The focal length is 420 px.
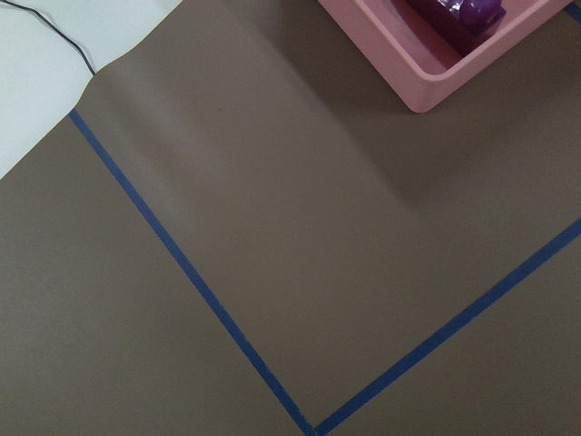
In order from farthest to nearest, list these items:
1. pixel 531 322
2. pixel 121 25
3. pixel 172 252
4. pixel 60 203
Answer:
pixel 121 25 → pixel 60 203 → pixel 172 252 → pixel 531 322

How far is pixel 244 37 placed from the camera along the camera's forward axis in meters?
0.410

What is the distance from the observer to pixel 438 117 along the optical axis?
0.365 meters

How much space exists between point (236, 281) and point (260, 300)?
0.028m

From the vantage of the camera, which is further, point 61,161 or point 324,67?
point 61,161

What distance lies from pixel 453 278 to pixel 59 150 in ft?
1.336

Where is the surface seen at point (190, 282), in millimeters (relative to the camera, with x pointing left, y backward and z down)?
(95, -400, 58)

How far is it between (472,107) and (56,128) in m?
0.412

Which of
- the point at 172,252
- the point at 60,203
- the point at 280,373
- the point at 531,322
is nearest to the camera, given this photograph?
the point at 531,322

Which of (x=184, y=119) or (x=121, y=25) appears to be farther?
(x=121, y=25)

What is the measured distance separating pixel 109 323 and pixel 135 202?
12.2cm

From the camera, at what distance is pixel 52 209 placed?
438 millimetres

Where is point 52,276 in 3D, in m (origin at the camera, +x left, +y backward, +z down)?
(0.244, -0.431, 0.057)

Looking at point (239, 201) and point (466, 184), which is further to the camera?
point (239, 201)

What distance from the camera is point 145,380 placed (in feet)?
1.314

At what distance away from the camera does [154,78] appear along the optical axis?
0.426 metres

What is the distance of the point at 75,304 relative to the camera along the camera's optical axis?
42.3 centimetres

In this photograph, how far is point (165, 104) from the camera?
0.421 m

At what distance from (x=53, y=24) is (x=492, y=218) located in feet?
2.056

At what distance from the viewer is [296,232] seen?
0.383 meters

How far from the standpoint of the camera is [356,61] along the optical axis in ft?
1.262

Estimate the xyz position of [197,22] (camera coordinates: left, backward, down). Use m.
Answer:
(0.093, -0.422, -0.198)

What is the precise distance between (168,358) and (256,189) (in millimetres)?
179
